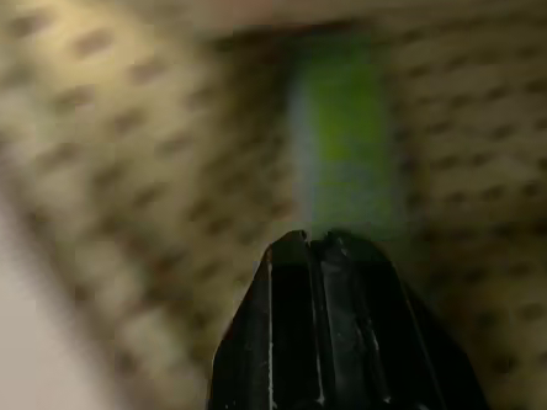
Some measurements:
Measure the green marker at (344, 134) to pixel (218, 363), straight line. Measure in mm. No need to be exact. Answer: 58 millimetres
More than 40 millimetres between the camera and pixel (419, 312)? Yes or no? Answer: yes
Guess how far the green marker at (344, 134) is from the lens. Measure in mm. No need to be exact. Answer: 105 millimetres
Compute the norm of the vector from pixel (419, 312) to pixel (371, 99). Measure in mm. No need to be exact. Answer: 56 millimetres
